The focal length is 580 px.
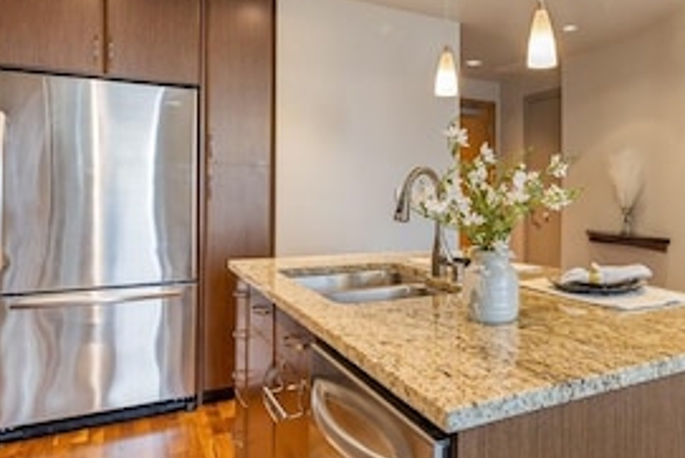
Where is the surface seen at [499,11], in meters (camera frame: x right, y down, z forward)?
(1.07, -1.46, 3.64)

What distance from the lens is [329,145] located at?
3.74 meters

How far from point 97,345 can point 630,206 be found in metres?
3.31

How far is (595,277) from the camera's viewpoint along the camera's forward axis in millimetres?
1690

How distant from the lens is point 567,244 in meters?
4.63

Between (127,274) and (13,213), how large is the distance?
571 mm

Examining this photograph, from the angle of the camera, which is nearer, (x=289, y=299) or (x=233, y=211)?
(x=289, y=299)

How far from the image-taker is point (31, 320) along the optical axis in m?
3.26

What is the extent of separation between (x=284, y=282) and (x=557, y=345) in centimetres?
104

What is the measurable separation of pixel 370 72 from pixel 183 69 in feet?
3.65

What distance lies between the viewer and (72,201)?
326cm

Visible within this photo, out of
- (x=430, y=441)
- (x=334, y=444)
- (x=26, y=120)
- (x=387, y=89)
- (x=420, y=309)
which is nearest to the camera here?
(x=430, y=441)

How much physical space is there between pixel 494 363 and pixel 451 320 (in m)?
0.36

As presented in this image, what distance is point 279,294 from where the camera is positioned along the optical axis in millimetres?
1738

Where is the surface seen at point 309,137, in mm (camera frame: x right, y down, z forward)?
(-144, -580, 3693)

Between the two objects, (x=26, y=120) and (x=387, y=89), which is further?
(x=387, y=89)

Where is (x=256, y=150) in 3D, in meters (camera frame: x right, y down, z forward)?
(-0.44, -0.48, 3.61)

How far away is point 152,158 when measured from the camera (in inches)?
132

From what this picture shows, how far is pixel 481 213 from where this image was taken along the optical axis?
1303 mm

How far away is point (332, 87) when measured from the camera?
3716mm

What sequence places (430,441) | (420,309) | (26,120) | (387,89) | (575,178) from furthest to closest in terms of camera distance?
(575,178), (387,89), (26,120), (420,309), (430,441)

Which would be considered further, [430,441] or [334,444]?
[334,444]

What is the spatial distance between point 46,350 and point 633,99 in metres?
3.78
